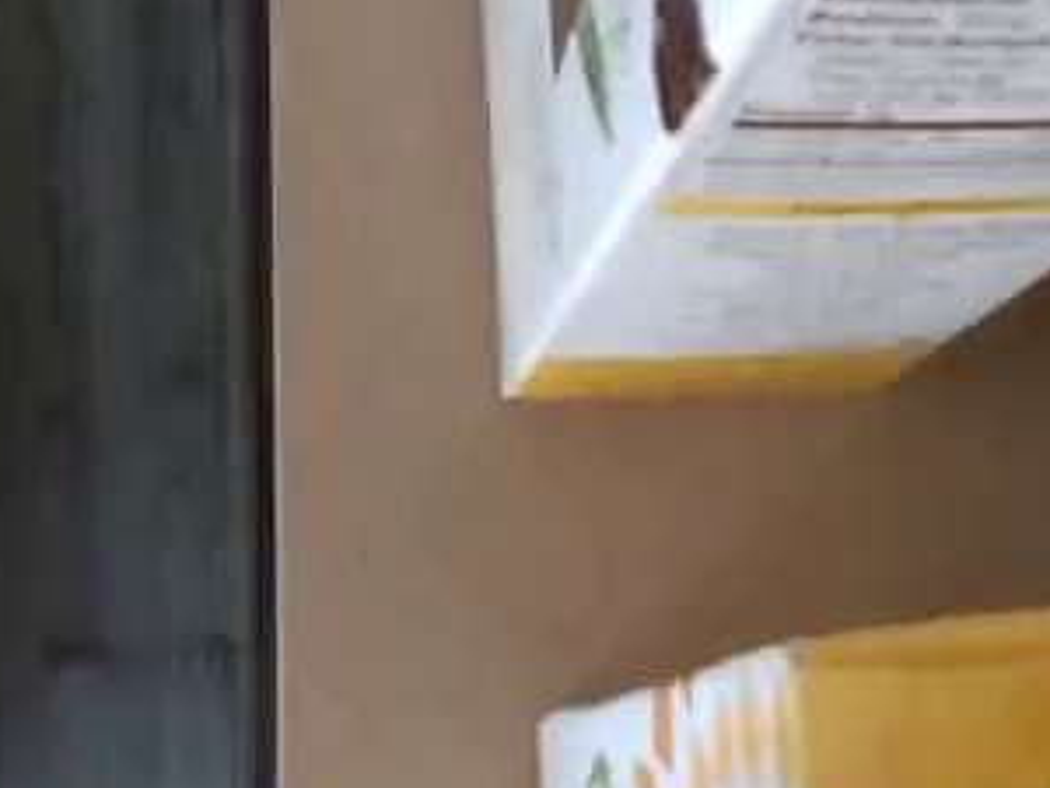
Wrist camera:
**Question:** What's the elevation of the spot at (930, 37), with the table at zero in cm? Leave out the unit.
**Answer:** 13.6

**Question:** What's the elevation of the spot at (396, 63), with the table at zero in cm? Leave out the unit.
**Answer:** 0.0

